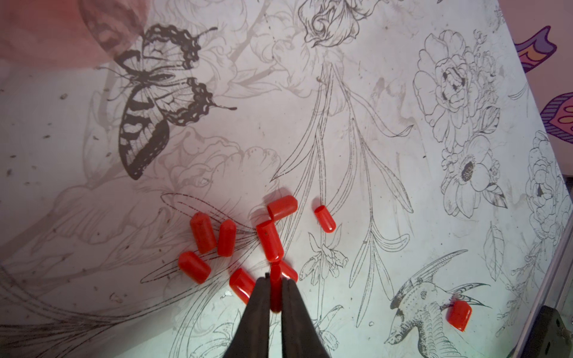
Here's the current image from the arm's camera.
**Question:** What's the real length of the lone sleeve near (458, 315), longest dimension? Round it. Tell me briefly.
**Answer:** Approximately 1 inch.

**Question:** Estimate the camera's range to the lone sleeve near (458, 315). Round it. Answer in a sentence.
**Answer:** It's 7 inches away.

